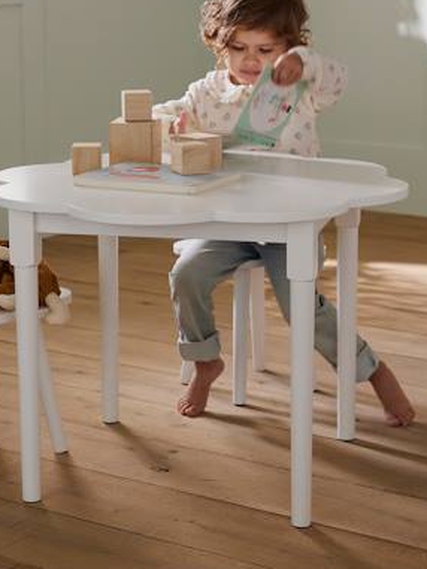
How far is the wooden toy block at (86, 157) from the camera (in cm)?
249.8
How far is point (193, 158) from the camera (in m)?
2.434
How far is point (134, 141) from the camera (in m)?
2.543
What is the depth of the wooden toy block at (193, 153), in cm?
249.4
